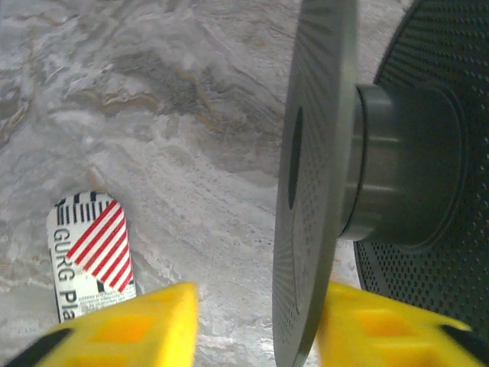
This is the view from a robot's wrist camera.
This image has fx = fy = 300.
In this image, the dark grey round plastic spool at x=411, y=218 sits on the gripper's right.
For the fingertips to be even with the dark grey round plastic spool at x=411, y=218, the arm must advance 27 mm.
